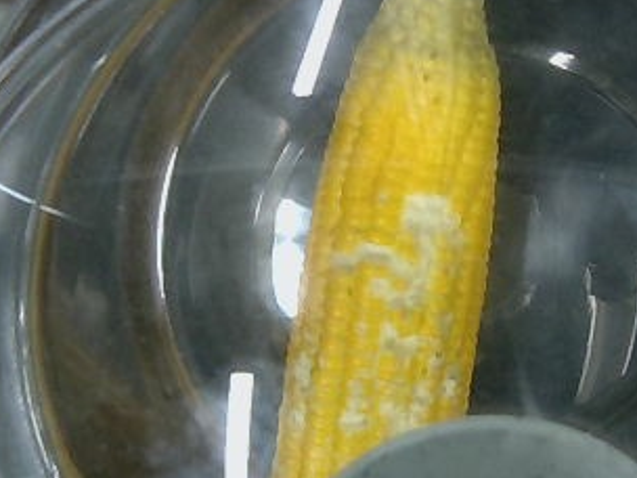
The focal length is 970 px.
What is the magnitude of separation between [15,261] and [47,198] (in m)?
0.015

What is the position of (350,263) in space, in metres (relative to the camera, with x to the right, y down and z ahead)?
(0.008, 0.006, 0.236)

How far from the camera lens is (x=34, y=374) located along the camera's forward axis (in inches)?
8.99

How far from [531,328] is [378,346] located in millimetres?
74

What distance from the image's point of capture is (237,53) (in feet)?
0.803

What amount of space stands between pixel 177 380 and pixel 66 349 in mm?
48

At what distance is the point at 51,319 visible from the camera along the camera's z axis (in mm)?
232

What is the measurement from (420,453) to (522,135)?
0.505 feet

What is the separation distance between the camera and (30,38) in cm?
18.5

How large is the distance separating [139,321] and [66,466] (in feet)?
0.146

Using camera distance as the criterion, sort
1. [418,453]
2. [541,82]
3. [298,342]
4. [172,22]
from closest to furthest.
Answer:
[418,453] → [172,22] → [298,342] → [541,82]

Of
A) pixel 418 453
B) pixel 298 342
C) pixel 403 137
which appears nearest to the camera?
pixel 418 453

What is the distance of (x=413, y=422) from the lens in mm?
243

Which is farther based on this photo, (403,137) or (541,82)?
(541,82)

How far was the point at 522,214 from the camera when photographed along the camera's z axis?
11.29 inches

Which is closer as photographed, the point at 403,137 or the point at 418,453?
the point at 418,453

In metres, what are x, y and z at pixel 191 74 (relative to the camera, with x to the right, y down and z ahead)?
(-0.030, -0.039, 0.236)

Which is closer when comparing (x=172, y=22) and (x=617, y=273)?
(x=172, y=22)

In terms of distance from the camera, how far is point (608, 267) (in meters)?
0.285

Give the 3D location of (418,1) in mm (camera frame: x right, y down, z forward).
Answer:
(24, -57, 232)

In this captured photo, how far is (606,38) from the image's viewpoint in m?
0.265

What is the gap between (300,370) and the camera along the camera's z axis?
9.84 inches

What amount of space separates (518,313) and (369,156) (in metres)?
0.088
